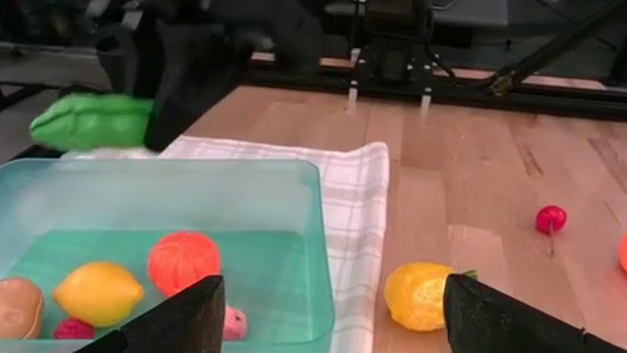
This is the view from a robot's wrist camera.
Camera distance of the yellow lemon near (x=99, y=293)?
A. 282 mm B. 514 mm C. 937 mm
=> A
Does the yellow lemon near (x=99, y=293) appear on the left or right relative to the tool tip?
A. left B. right
=> A
